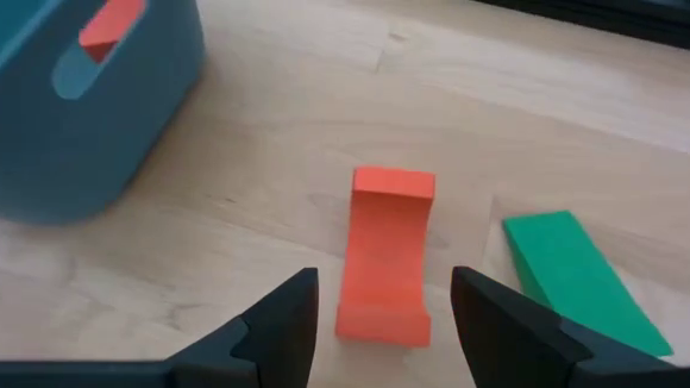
**Suppose someone mistakenly exchanged the positions of the green wedge block at 577,280 and the orange arch-shaped block at 386,252. Would the green wedge block at 577,280 end up on the left or right of the orange arch-shaped block at 386,252 from this camera's view?**
left

**After rotating the image 360 degrees, does the orange arch-shaped block at 386,252 appear to the left of the green wedge block at 577,280?**
yes

